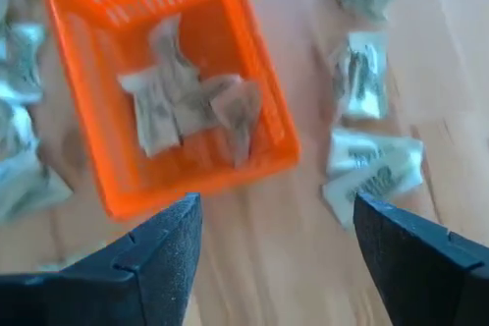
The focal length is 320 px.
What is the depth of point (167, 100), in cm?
22.6
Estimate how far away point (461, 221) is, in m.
0.21
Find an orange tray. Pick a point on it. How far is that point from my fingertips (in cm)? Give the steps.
Where the fingertips would meet: at (282, 204), depth ~ 10.9 cm
Orange tray: at (106, 6), depth ~ 21.5 cm
Ahead = object depth - fingertip depth = 21.5 - 10.9 = 10.6 cm
Right of the fingertips ~ -10.9 cm
Down from the fingertips ~ -11.6 cm
Total distance = sqrt(ahead**2 + right**2 + down**2) = sqrt(10.6**2 + (-10.9)**2 + (-11.6)**2) = 19.1 cm
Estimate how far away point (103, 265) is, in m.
0.06
